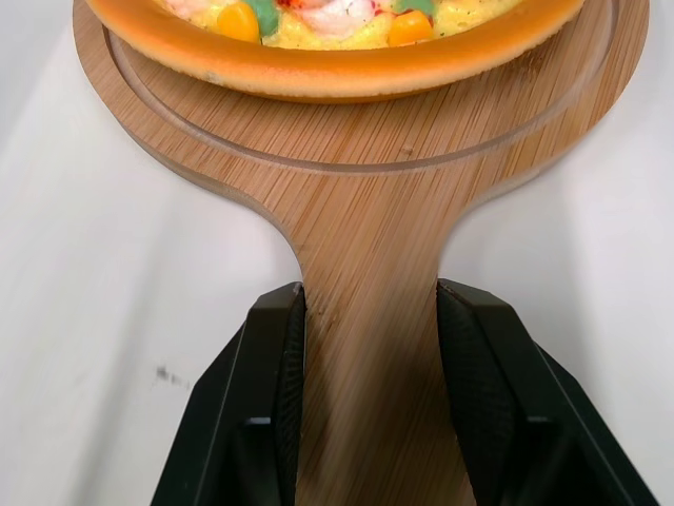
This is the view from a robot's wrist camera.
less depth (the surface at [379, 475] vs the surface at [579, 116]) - The surface at [379, 475].
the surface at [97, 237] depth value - 11.7 cm.
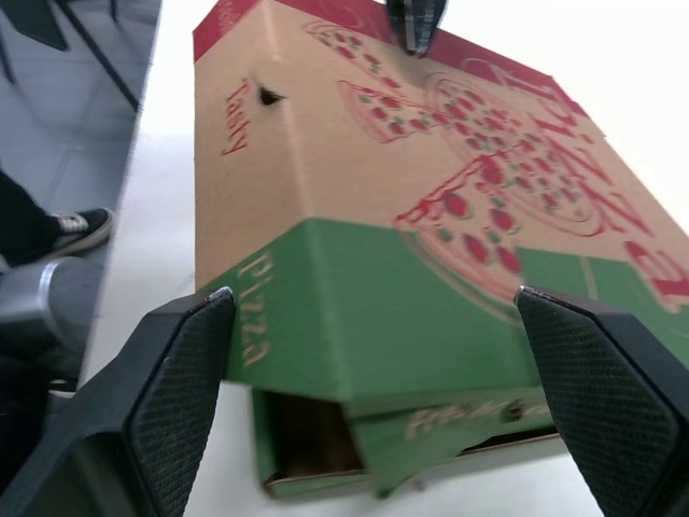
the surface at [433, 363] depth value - 9.3 cm.
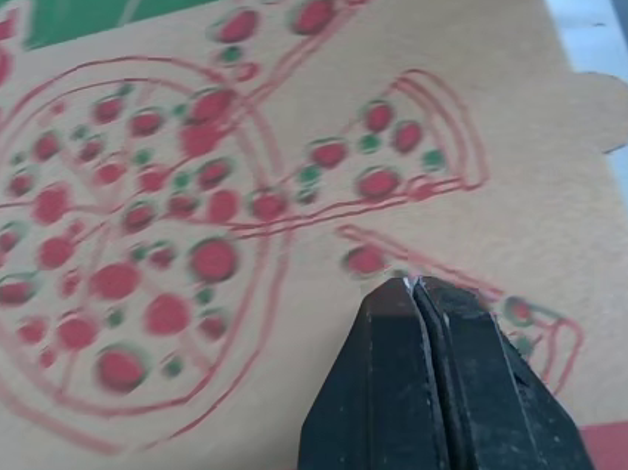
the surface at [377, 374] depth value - 6.6 cm.
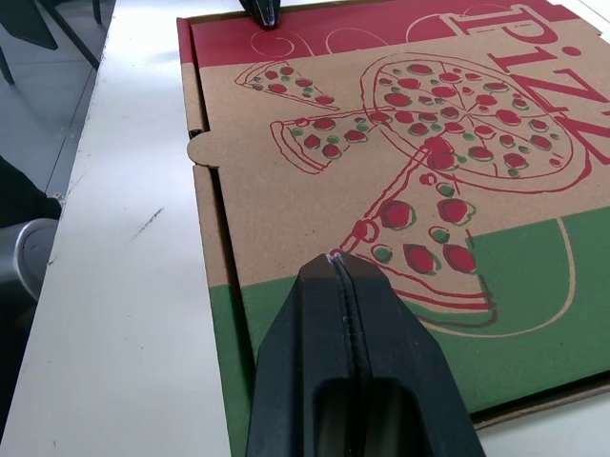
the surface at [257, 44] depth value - 17.6 cm.
